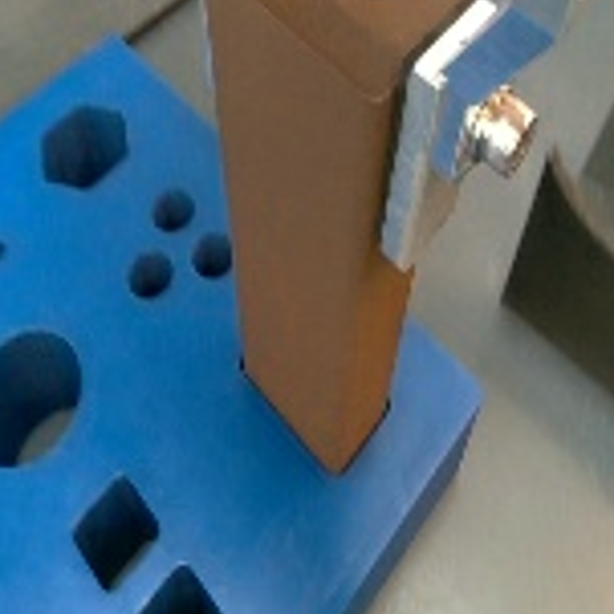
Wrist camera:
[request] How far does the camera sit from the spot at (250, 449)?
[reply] 0.225 m
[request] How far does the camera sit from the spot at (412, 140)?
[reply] 0.119 m
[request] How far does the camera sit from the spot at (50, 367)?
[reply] 0.262 m
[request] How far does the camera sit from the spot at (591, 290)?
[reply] 0.268 m
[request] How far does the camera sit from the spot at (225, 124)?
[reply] 0.154 m
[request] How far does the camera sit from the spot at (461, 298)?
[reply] 0.313 m
